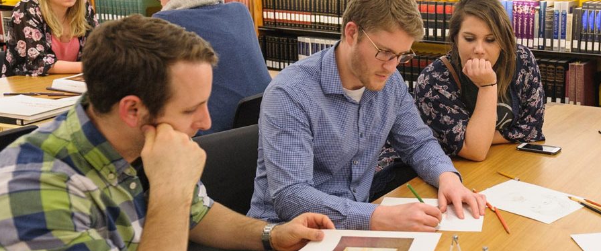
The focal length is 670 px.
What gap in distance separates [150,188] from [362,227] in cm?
60

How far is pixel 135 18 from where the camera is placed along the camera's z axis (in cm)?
123

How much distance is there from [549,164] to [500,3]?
568 millimetres

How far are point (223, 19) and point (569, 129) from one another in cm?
140

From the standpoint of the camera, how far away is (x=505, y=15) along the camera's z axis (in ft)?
7.34

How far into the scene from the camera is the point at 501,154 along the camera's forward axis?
7.23 ft

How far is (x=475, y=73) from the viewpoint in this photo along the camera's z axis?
2.23 metres

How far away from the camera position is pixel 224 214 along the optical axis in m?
1.64

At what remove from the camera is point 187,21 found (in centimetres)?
270

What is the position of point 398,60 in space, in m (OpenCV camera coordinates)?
(0.27, -0.18, 1.85)

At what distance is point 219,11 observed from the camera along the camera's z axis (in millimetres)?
2779

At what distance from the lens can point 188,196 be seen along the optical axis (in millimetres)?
1269

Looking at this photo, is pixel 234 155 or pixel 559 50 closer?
pixel 234 155

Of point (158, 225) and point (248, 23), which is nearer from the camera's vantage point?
point (158, 225)

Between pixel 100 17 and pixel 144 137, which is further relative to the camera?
pixel 100 17

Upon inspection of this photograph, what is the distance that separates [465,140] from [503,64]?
35 centimetres

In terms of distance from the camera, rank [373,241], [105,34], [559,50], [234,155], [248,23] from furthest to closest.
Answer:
[559,50]
[248,23]
[234,155]
[373,241]
[105,34]

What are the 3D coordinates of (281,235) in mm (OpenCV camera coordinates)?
(-44, 255, 1563)

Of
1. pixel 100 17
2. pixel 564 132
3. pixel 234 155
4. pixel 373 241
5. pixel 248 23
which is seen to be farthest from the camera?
pixel 100 17

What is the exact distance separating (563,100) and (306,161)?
262 cm

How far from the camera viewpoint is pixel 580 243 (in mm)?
1536

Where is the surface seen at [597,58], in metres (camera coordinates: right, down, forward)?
(1.68, -0.38, 3.82)

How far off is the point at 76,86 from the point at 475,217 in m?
1.96
